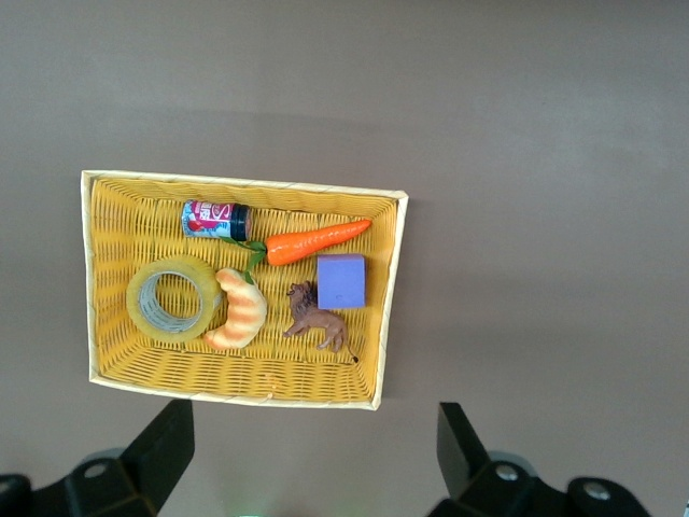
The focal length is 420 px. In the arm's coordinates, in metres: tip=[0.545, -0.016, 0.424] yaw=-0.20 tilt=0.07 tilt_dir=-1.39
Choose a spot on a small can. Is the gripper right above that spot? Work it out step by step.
Small can: pixel (205, 220)
Where the gripper would land: (328, 249)
Offset right in the picture ≈ -0.152 m
Offset up in the picture ≈ 0.045 m
Picture right, in the arm's axes = (cos(yaw), sin(yaw)) = (cos(-0.20), sin(-0.20)) = (0.980, -0.199)
Picture up, in the arm's axes = (-sin(yaw), cos(yaw)) = (0.199, 0.980)
Move = offset right × picture right + offset up × picture up = -0.152 × (0.980, -0.199) + 0.045 × (0.199, 0.980) = (-0.140, 0.074) m
Goal = tip + move = (0.545, -0.016) + (-0.140, 0.074) = (0.405, 0.058) m
Length of the move = √((-0.140)² + 0.074²) = 0.158 m
Lined up (within 0.02 m)? 0.158 ≥ 0.02, so no
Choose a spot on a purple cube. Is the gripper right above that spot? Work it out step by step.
Purple cube: pixel (340, 271)
Where the gripper would land: (328, 249)
Offset right in the picture ≈ 0.016 m
Offset up in the picture ≈ -0.021 m
Picture right, in the arm's axes = (cos(yaw), sin(yaw)) = (cos(-0.20), sin(-0.20)) = (0.980, -0.199)
Picture up, in the arm's axes = (-sin(yaw), cos(yaw)) = (0.199, 0.980)
Move = offset right × picture right + offset up × picture up = 0.016 × (0.980, -0.199) + (-0.021) × (0.199, 0.980) = (0.012, -0.024) m
Goal = tip + move = (0.545, -0.016) + (0.012, -0.024) = (0.557, -0.040) m
Length of the move = √(0.012² + (-0.024)²) = 0.027 m
Lined up (within 0.02 m)? 0.027 ≥ 0.02, so no
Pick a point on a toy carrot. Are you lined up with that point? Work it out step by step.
Toy carrot: pixel (283, 248)
Where the gripper would land: (328, 249)
Offset right in the picture ≈ -0.057 m
Offset up in the picture ≈ 0.006 m
Picture right, in the arm's axes = (cos(yaw), sin(yaw)) = (cos(-0.20), sin(-0.20)) = (0.980, -0.199)
Picture up, in the arm's axes = (-sin(yaw), cos(yaw)) = (0.199, 0.980)
Move = offset right × picture right + offset up × picture up = -0.057 × (0.980, -0.199) + 0.006 × (0.199, 0.980) = (-0.055, 0.017) m
Goal = tip + move = (0.545, -0.016) + (-0.055, 0.017) = (0.490, 0.001) m
Length of the move = √((-0.055)² + 0.017²) = 0.058 m
Lined up (within 0.02 m)? 0.058 ≥ 0.02, so no
